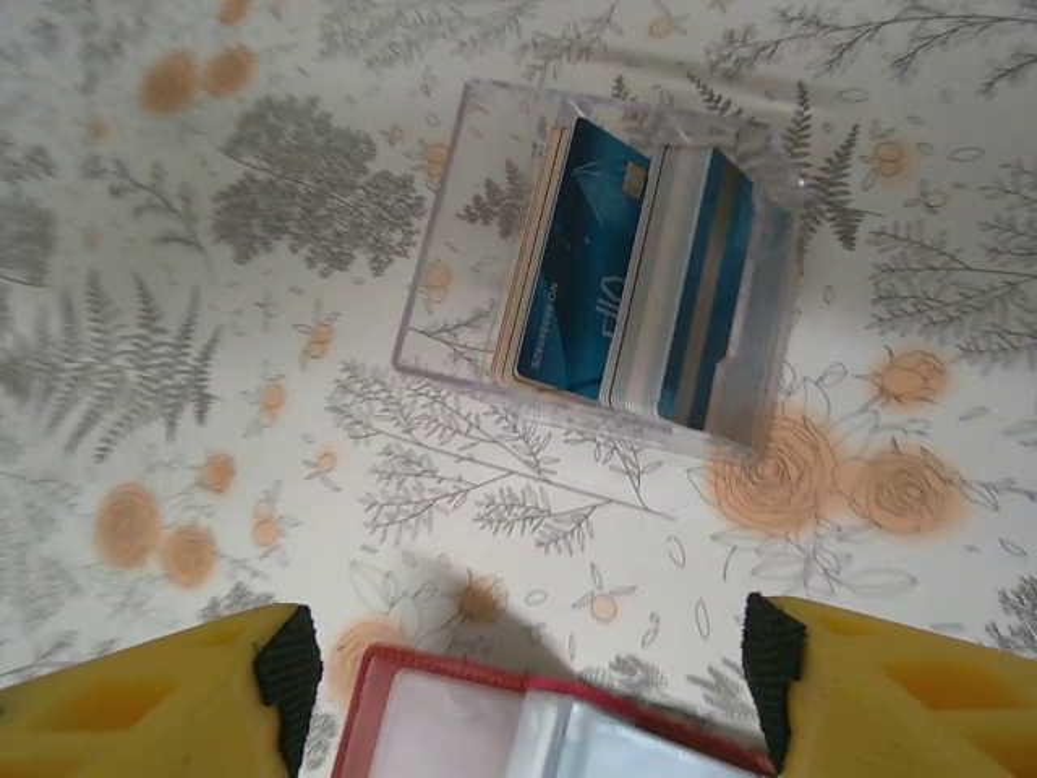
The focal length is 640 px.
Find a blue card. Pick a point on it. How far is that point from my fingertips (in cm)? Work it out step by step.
Where the fingertips would meet: pixel (531, 629), depth ≈ 9.3 cm
Blue card: pixel (580, 276), depth ≈ 20.0 cm
Ahead = object depth - fingertip depth = 20.0 - 9.3 = 10.7 cm
Right of the fingertips ≈ 1.7 cm
Down from the fingertips ≈ -7.1 cm
Total distance = √(ahead² + right² + down²) = √(10.7² + 1.7² + (-7.1)²) = 13.0 cm
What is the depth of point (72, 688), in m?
0.066
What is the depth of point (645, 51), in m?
0.265
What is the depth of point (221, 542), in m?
0.284
